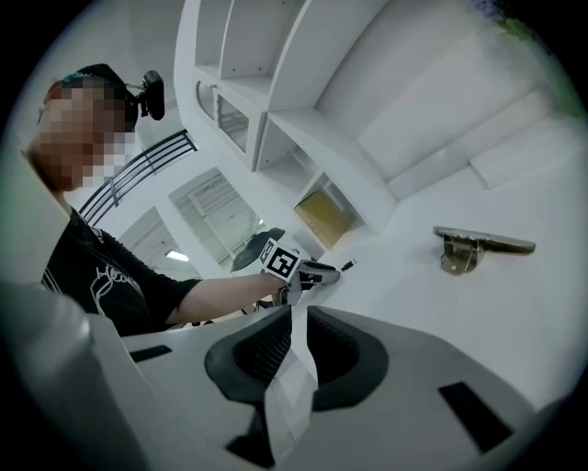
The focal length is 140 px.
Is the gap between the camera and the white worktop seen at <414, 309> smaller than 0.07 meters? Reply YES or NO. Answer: NO
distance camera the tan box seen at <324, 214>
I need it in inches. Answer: 23.9 inches
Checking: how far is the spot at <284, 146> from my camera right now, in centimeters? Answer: 58.7 centimeters
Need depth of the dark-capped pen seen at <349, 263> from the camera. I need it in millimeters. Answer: 371 millimeters
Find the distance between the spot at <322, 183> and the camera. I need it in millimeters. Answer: 589 millimeters
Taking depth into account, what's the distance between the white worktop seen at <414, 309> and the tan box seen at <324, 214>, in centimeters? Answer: 50.7 centimeters
